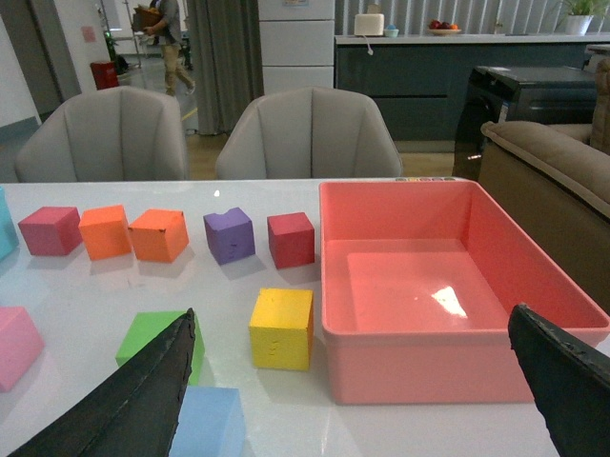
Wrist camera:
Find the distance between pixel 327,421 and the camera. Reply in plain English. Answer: The depth is 35.9 cm.
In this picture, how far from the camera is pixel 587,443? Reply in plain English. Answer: Around 7.6 cm.
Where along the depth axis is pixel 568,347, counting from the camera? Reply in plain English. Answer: Its depth is about 8.0 cm.
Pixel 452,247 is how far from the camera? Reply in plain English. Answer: I'd say 60.9 cm.
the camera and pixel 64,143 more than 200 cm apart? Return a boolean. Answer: False
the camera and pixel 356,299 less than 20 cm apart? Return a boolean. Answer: False
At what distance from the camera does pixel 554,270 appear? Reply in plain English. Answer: 39.2 cm.
